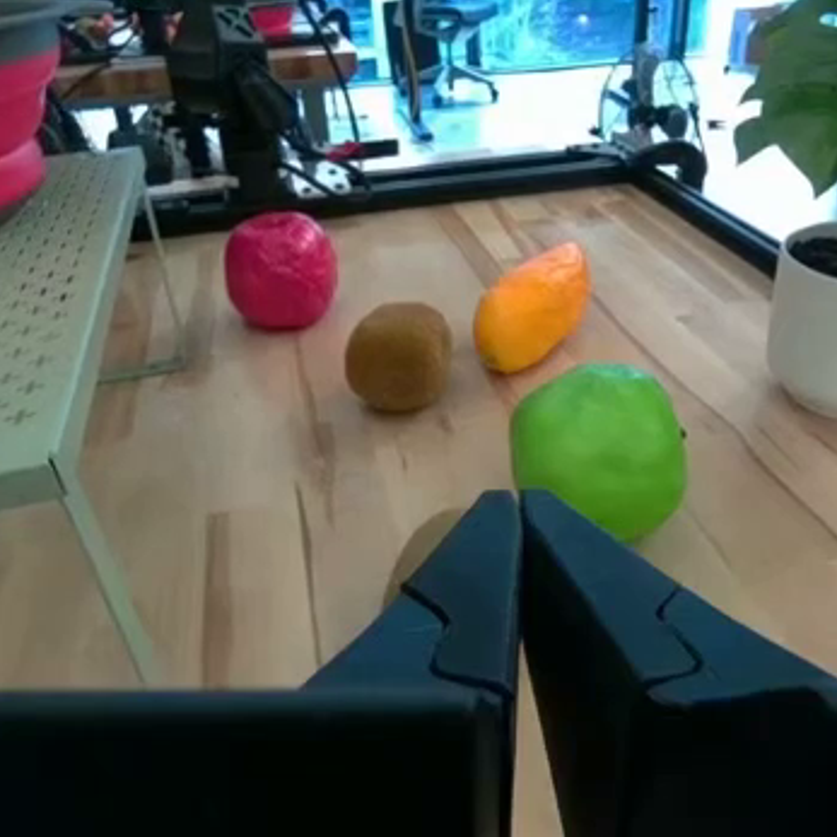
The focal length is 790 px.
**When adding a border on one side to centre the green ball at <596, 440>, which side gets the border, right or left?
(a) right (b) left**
a

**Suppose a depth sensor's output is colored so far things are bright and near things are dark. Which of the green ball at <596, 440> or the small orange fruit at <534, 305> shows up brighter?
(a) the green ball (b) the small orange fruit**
b

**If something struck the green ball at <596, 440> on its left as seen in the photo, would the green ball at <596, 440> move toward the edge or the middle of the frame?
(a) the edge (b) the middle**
a

